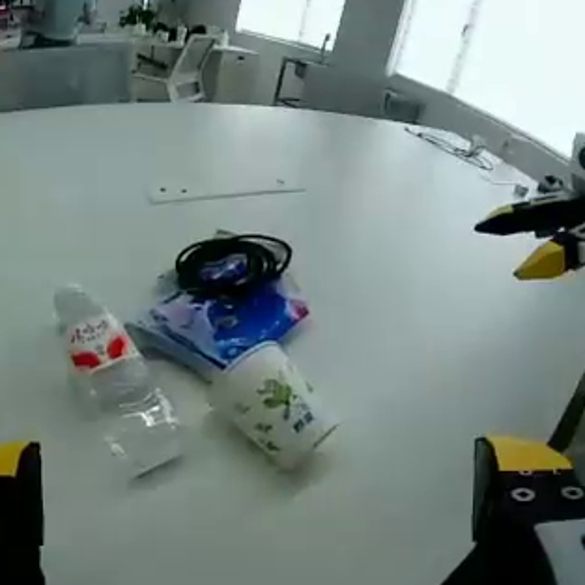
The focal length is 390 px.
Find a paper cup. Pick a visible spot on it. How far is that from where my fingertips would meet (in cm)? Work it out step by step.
Where the fingertips would meet: pixel (249, 424), depth: about 12.4 cm
Paper cup: pixel (260, 393), depth: about 26.4 cm
Ahead = object depth - fingertip depth = 26.4 - 12.4 = 14.0 cm
Right of the fingertips: about 0.5 cm
Down from the fingertips: about 3.3 cm
Straight-line distance = sqrt(ahead^2 + right^2 + down^2) = sqrt(14.0^2 + 0.5^2 + 3.3^2) = 14.4 cm
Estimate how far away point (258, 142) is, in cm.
90.0
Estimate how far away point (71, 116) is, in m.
0.855
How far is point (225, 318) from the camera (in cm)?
36.0
